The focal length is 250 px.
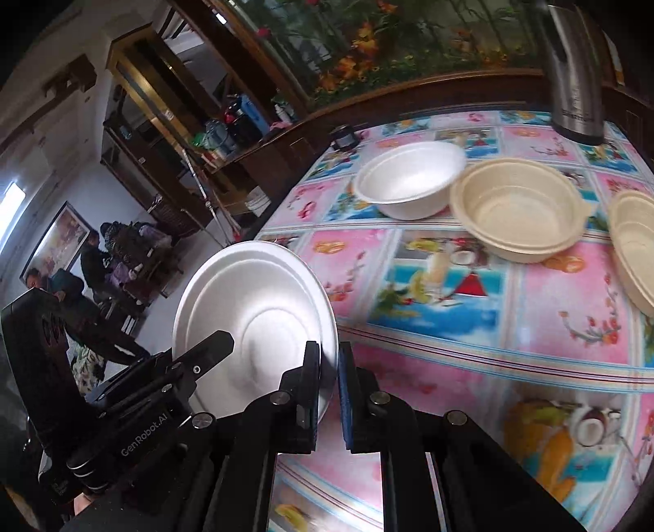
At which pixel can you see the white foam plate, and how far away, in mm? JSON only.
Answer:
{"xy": [254, 311], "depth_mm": 185}

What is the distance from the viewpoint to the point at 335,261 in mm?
323

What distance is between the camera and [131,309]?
2892mm

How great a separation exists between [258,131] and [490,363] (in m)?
1.863

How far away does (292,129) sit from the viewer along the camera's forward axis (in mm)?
1306

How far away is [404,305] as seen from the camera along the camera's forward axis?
9.13 inches

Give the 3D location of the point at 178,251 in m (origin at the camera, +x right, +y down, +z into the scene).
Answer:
(-2.340, -0.513, 3.581)

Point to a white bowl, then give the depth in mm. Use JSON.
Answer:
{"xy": [409, 180], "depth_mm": 330}

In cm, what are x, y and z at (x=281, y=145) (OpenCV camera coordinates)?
(-26.0, -85.4, 139.0)

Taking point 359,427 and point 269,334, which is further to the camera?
point 269,334

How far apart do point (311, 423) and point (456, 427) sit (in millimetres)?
47

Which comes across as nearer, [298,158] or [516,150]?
[516,150]

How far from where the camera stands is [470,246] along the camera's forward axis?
0.746 ft

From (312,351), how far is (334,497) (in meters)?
0.145

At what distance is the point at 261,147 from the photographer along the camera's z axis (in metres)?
1.421

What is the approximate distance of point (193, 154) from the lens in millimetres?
1855

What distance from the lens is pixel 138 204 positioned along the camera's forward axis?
12.178ft

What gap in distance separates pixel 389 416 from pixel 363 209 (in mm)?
332

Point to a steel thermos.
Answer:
(572, 74)
